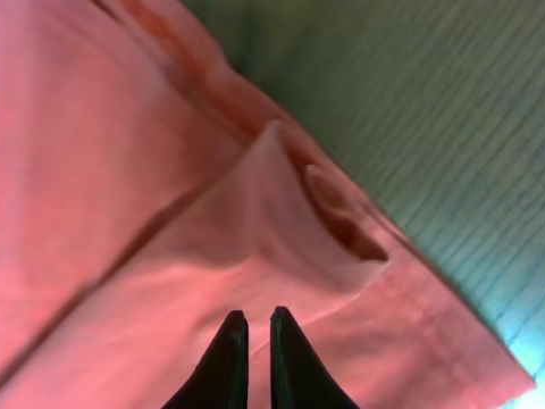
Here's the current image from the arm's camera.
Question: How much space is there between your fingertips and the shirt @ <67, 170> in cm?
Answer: 13.0

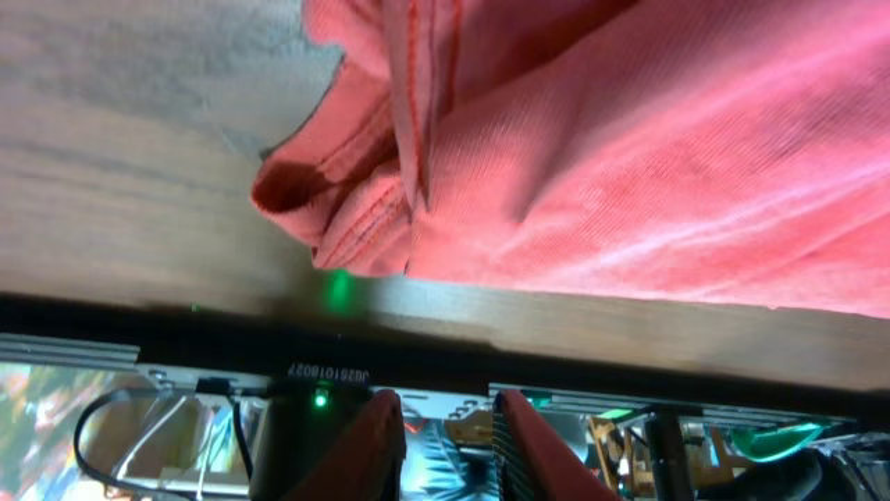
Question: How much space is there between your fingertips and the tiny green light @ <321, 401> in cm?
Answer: 18.7

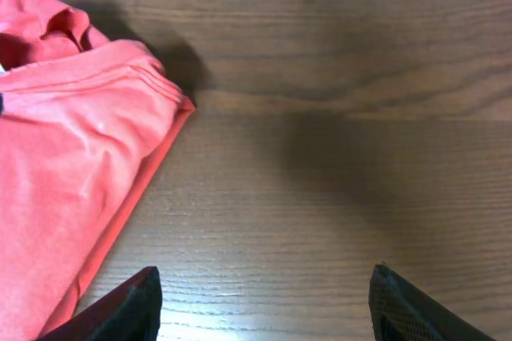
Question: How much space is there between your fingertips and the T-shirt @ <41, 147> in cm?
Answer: 20.5

